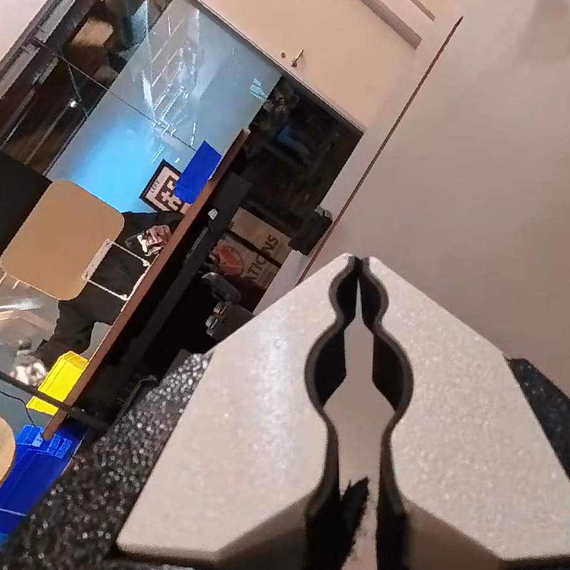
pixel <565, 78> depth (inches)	11.4
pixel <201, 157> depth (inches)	83.0
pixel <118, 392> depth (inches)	70.6
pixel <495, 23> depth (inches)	19.3
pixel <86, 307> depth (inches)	74.6
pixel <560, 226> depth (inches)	8.3
